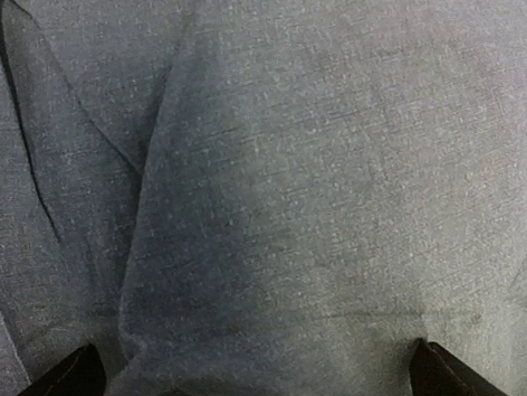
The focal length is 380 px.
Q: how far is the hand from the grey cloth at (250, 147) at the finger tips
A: 6.3 cm
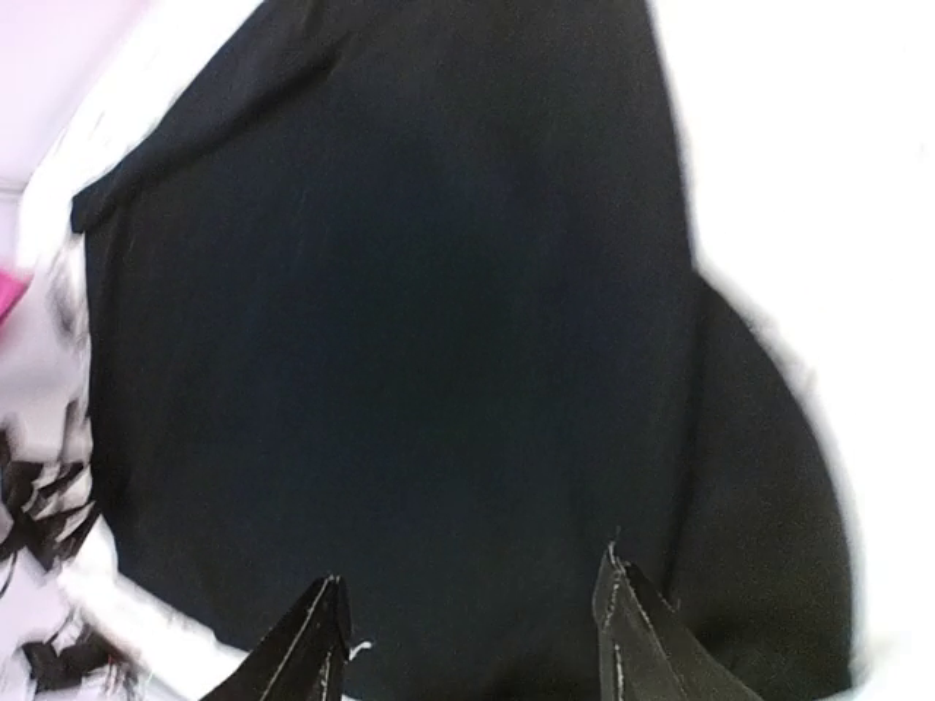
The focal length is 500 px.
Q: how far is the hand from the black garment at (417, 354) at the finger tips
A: 14.1 cm
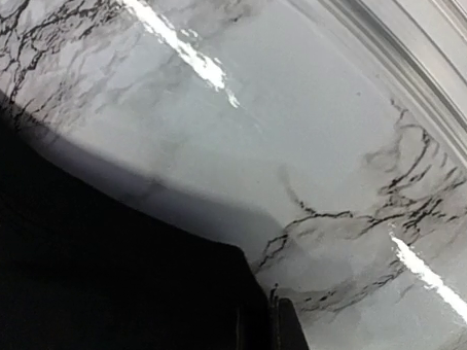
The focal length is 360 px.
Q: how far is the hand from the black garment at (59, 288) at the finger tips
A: 6.1 cm
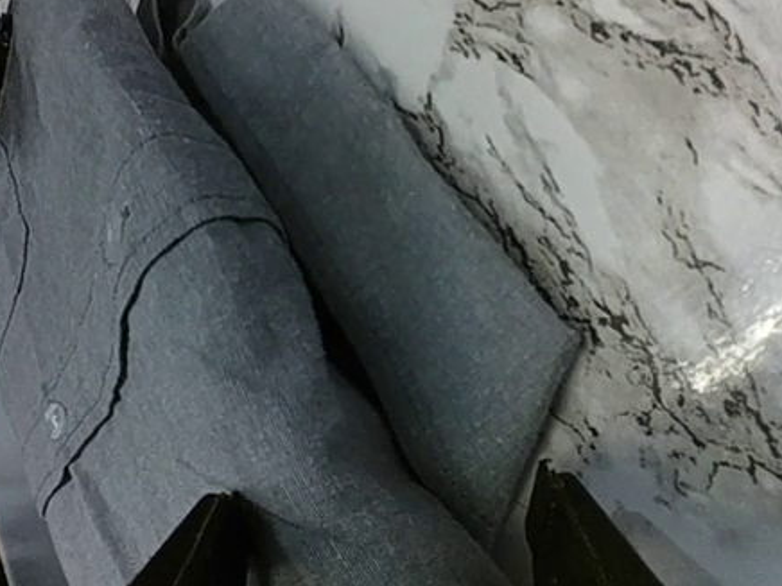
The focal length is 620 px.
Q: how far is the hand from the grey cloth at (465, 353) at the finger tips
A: 3.8 cm
